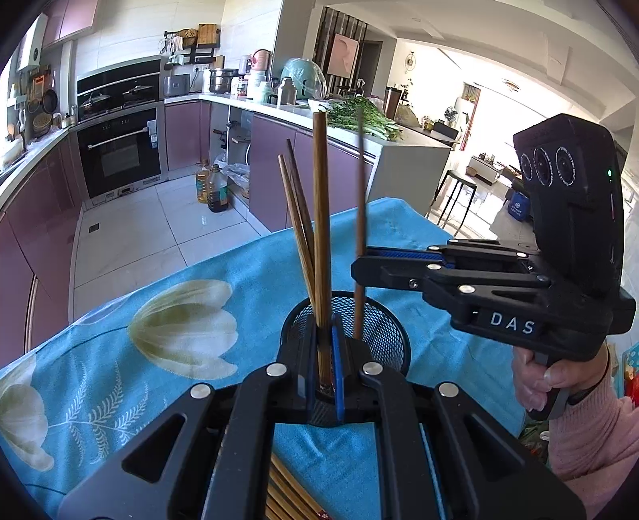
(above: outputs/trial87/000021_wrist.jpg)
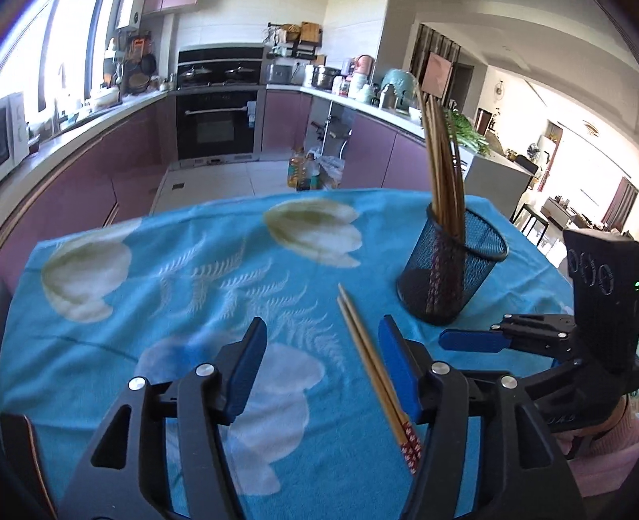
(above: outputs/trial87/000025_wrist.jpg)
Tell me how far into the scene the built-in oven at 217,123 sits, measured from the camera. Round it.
Somewhere near 190 cm.

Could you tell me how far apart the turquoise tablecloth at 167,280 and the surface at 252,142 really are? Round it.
I'd say 234 cm.

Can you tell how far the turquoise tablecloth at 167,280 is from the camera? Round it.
That's 21 cm.

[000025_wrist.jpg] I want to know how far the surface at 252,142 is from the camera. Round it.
It's 216 cm away.

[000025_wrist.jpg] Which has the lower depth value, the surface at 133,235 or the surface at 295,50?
Should be the surface at 133,235.

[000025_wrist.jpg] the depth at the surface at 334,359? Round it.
Approximately 19 cm.

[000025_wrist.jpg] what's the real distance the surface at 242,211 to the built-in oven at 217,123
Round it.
Best guess: 218 cm.

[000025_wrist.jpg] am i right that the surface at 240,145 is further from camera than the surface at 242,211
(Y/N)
Y.

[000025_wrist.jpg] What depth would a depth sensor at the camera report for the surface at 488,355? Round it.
20 cm, roughly.

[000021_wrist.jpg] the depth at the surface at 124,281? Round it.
Roughly 109 cm from the viewpoint.

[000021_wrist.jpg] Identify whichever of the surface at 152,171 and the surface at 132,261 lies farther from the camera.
the surface at 152,171

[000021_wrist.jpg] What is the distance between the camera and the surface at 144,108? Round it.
It's roughly 137 cm from the lens.

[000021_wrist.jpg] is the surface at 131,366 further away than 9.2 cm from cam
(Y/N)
Y.

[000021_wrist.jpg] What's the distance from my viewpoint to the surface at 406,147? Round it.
The surface at 406,147 sits about 73 cm away.

